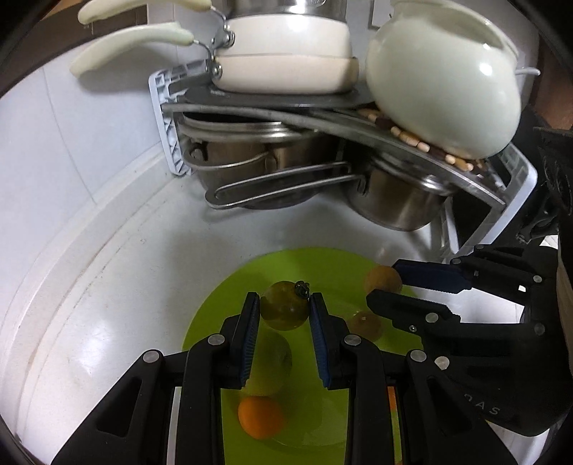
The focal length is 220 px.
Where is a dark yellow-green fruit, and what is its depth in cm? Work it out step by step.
Location: (284, 305)
Endpoints: (284, 280), (284, 331)
Span in the image = 331 - 280 = 51 px
True span ≈ 2.8 cm
Depth = focal length * true span / span in the image = 220 * 2.8 / 51 = 12.1 cm
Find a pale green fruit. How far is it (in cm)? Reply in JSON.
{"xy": [274, 352], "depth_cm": 12.7}
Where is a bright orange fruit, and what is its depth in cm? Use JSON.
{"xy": [260, 417], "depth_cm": 11.0}
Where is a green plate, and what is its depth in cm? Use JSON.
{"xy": [322, 267], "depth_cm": 20.3}
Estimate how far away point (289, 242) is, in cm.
24.0
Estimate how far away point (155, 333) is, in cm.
16.8
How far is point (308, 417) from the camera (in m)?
0.130
